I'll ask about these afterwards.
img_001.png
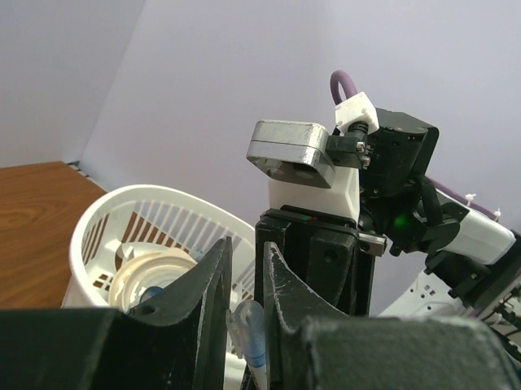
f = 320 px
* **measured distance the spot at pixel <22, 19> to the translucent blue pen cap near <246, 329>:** 69.7 cm
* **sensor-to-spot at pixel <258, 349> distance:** 11.7 cm
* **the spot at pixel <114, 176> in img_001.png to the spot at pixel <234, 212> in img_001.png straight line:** 35.8 cm
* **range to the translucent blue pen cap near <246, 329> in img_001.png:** 11.3 cm
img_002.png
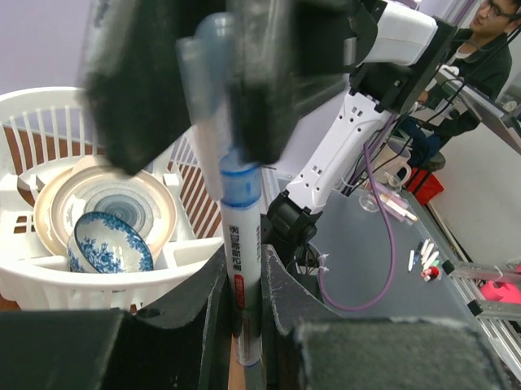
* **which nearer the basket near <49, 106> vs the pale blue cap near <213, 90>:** the pale blue cap
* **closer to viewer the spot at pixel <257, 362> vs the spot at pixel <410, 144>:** the spot at pixel <257, 362>
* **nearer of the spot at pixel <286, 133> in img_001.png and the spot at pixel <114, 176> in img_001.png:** the spot at pixel <286, 133> in img_001.png
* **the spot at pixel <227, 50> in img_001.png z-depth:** 73.9 cm
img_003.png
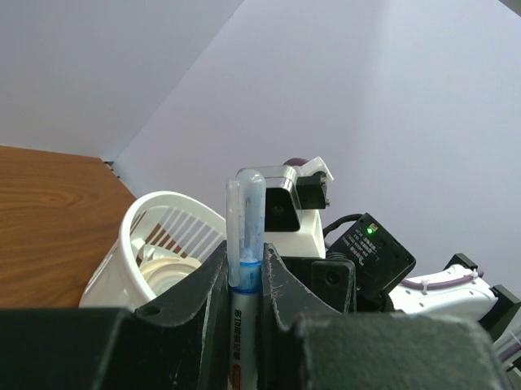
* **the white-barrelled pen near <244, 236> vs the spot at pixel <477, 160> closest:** the white-barrelled pen near <244, 236>
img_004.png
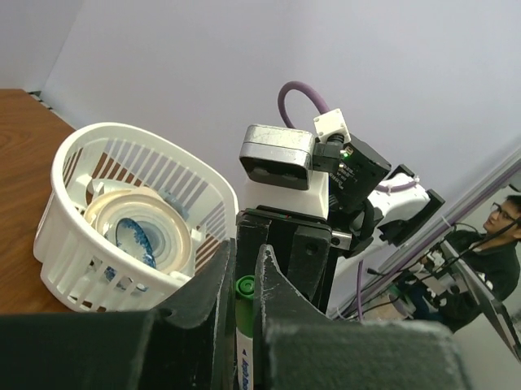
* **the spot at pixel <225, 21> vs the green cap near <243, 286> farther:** the spot at pixel <225, 21>
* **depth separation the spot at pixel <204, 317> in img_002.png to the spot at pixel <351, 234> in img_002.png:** 70.5 cm
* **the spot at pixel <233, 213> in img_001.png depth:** 81.5 cm
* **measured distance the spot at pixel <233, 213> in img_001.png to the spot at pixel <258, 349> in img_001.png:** 70.3 cm
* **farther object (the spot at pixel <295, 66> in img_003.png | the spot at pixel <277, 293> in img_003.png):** the spot at pixel <295, 66> in img_003.png
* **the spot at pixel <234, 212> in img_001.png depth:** 81.4 cm
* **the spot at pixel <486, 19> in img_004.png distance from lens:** 65.7 cm
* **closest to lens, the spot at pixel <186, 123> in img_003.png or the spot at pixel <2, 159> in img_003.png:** the spot at pixel <2, 159> in img_003.png
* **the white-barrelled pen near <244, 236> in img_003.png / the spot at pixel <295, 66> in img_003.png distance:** 78.8 cm
